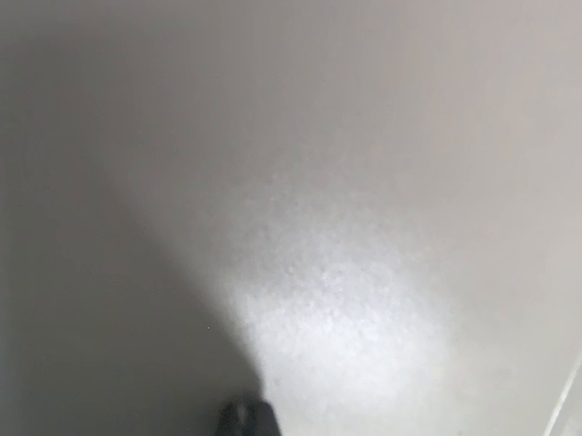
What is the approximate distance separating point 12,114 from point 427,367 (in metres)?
0.09

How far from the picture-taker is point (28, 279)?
7.7 centimetres

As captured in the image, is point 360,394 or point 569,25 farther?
point 360,394

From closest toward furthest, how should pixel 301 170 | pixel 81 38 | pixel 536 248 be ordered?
pixel 81 38 < pixel 301 170 < pixel 536 248

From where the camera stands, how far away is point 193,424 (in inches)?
3.95

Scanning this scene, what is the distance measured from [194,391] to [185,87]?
5.5 centimetres

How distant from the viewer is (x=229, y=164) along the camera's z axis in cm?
8.0

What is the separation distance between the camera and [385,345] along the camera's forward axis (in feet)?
0.35

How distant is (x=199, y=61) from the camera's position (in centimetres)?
7.1

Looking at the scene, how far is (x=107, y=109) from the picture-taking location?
0.07 meters

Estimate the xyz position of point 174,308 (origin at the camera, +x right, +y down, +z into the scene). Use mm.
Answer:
(-21, 15, 88)

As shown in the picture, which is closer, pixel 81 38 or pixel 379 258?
pixel 81 38

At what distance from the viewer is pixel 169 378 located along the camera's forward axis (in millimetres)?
94

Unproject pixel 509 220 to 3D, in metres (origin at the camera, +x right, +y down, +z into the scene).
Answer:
(0.043, 0.000, 0.103)

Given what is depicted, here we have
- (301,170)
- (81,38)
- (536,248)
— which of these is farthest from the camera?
(536,248)

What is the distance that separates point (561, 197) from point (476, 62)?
0.04m

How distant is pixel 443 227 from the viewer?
0.10 meters

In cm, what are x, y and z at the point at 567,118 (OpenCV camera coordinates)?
(5.2, -1.8, 9.7)

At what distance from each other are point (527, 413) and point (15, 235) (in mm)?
122

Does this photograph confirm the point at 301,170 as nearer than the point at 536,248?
Yes

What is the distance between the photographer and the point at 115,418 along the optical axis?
3.70 inches

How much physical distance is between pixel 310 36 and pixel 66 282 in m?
0.06

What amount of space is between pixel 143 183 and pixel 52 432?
0.158 feet
